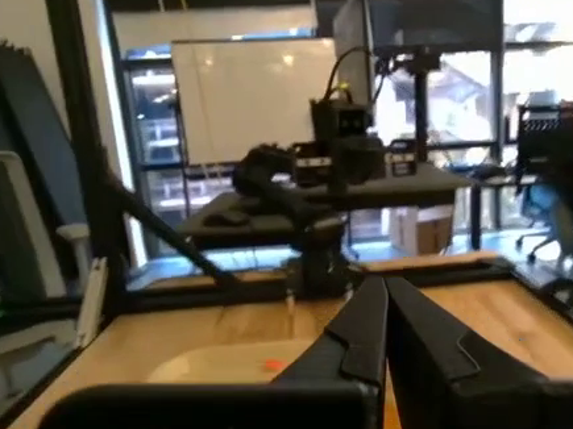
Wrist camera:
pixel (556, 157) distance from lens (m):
2.1
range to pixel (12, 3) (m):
2.9
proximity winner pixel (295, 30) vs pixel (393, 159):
pixel (393, 159)
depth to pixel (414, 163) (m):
0.6
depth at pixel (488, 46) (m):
3.4
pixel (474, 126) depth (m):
3.5
